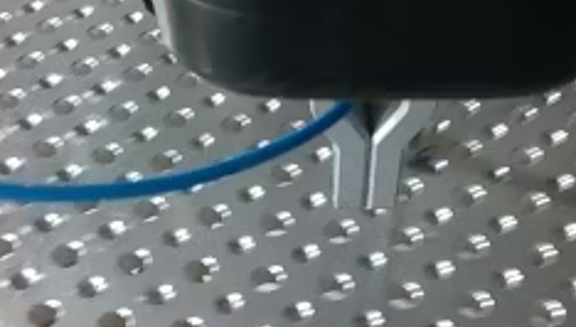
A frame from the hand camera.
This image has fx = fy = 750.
Input: Work out how far the point at x=200, y=197 is from the camera's viewpoint. [cm] No need to be exact.
Output: 24
Input: Which is at a greater distance from the camera, the point at x=20, y=320 or the point at x=134, y=124?
Output: point at x=134, y=124
Input: Which of the point at x=432, y=259 and the point at x=109, y=72 is at the front, depth-wise?
Output: point at x=432, y=259
